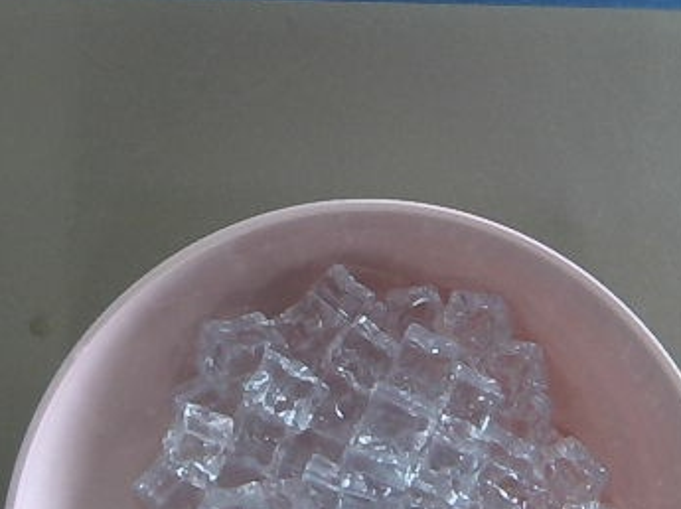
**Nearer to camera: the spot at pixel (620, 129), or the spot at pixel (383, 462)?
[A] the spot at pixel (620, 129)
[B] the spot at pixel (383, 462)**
B

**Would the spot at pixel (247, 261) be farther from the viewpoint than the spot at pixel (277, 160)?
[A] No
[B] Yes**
A

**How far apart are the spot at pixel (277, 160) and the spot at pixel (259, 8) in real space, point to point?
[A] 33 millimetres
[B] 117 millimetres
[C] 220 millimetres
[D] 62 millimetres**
D

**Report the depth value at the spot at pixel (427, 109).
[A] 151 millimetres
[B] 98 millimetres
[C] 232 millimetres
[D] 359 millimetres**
D

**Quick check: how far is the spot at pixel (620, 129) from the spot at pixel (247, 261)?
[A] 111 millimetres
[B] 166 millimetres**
B

